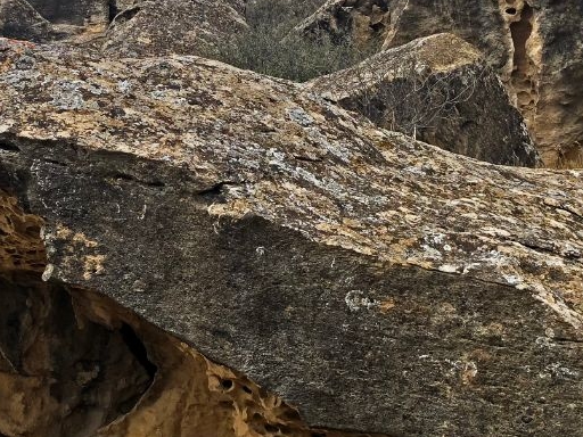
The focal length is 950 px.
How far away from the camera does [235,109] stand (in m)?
3.80

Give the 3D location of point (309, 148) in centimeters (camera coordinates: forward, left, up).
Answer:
(374, -6, 28)

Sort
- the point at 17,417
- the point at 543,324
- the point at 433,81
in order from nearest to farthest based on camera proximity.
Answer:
the point at 543,324, the point at 17,417, the point at 433,81

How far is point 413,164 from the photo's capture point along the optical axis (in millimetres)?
3993

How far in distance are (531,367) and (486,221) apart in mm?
653

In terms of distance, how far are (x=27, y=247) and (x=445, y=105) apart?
3.24 meters

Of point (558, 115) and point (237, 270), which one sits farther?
point (558, 115)

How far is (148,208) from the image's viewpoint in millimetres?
3349

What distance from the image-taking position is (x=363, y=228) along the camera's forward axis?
3375mm

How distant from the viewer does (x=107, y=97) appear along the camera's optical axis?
3.65 m

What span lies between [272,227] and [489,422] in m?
0.95

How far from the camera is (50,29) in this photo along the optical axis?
17.8m

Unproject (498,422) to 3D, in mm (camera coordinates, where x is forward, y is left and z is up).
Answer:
(3159, -664, -663)

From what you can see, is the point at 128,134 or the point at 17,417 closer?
the point at 128,134

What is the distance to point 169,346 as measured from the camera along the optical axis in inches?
174

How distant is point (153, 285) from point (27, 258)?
54.7 inches

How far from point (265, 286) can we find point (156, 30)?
323 inches

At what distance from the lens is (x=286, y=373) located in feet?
10.7

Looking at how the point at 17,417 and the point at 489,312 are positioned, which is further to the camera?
the point at 17,417

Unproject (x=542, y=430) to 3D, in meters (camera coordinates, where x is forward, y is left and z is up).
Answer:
(3.13, -0.80, -0.68)

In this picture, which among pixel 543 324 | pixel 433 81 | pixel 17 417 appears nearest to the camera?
pixel 543 324

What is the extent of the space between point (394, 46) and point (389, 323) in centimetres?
524

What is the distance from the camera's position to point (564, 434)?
10.2ft
